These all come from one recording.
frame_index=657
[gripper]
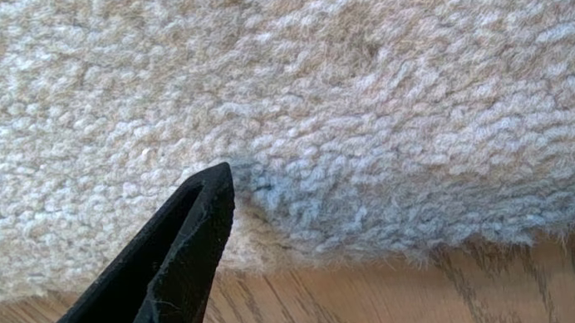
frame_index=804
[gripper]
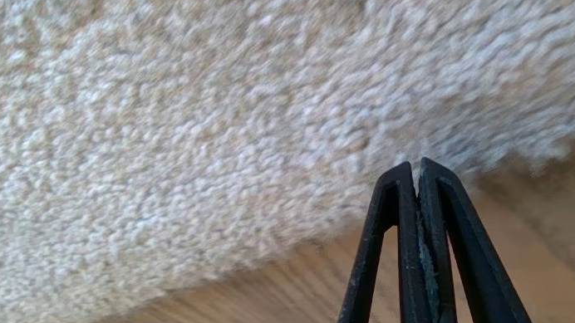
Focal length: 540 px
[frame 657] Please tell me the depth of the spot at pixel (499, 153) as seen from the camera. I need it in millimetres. approximately 115 millimeters
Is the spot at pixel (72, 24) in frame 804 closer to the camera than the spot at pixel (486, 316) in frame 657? yes
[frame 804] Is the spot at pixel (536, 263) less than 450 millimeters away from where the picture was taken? yes
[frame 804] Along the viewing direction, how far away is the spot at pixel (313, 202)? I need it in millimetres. approximately 162 millimeters
